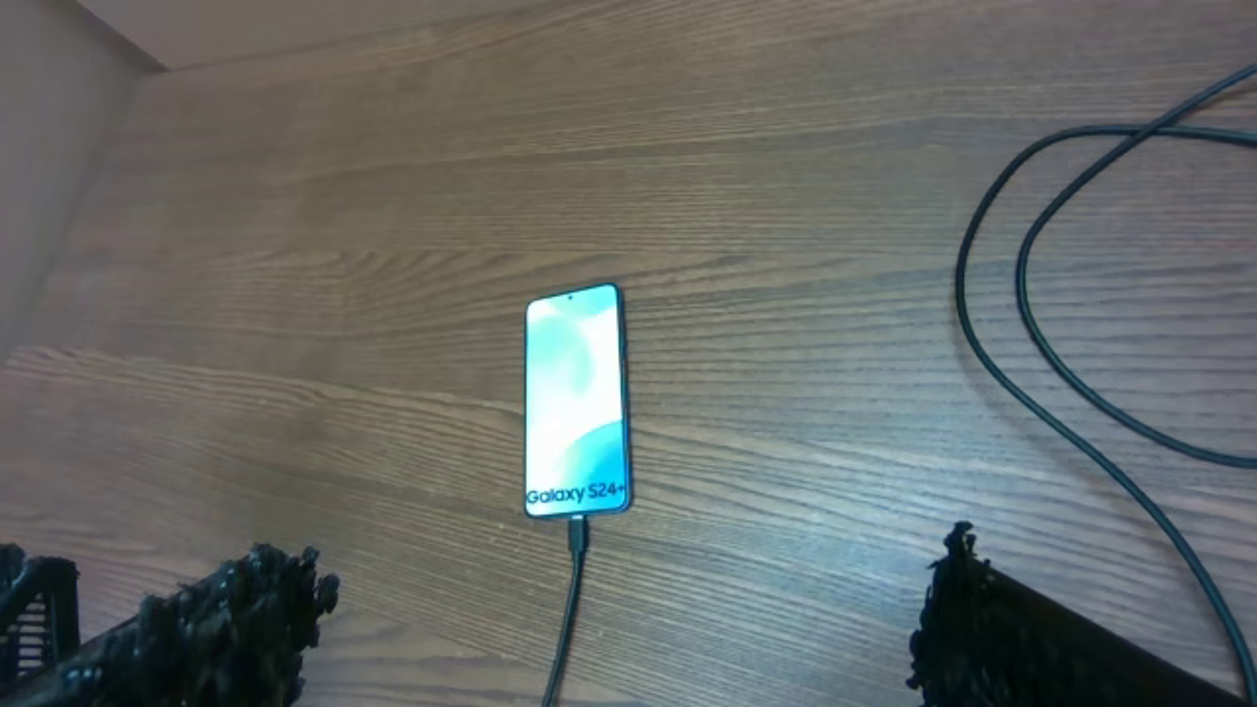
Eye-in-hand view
Query: what is distance of the phone to the camera
A rough figure will do. Reply in plain English.
Result: Depth: 42 centimetres.
Query: Work out how long the phone is. A rough figure will do. Reply in plain English.
Result: About 15 centimetres.
